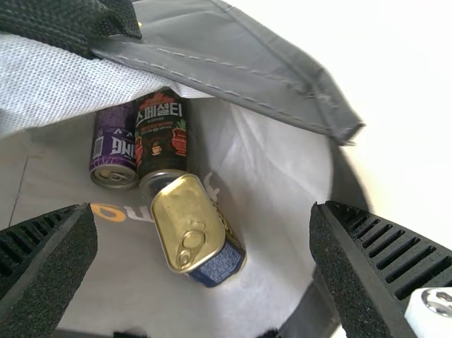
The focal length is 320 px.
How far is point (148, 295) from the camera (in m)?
0.294
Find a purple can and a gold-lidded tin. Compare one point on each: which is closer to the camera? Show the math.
Purple can: pixel (112, 167), depth ≈ 35.4 cm
Gold-lidded tin: pixel (203, 249), depth ≈ 27.8 cm
Depths: 27.8 < 35.4
Answer: gold-lidded tin
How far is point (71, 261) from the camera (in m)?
0.096
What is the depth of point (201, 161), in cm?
36.8
